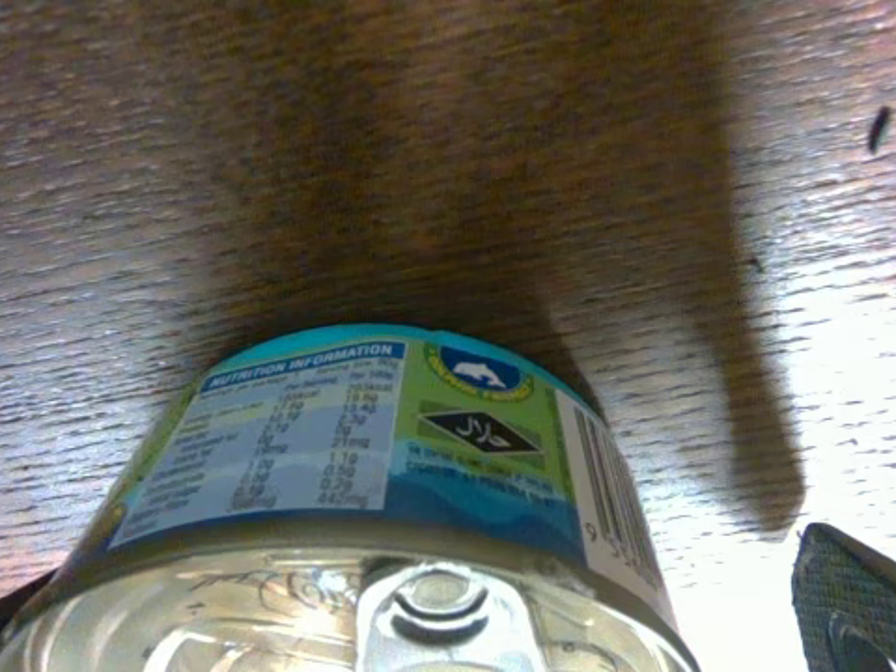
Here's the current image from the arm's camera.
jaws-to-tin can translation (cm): 1.0 to the left, 3.3 up, 2.9 back
